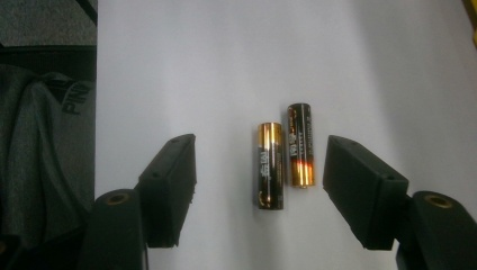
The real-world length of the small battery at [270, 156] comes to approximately 5 cm.
